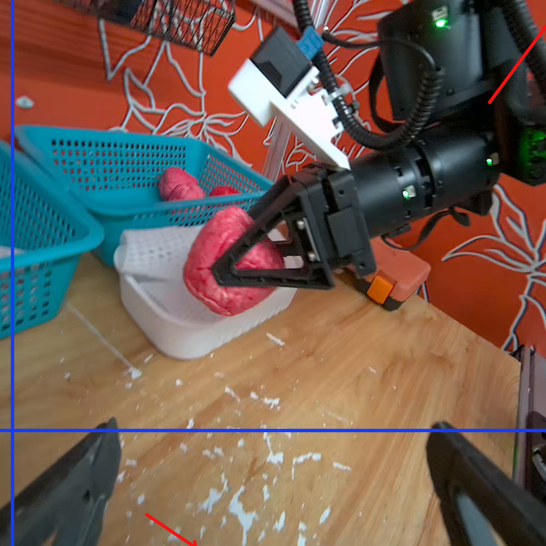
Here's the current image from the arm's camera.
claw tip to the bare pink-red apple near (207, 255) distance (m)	0.149
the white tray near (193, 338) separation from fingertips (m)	0.232
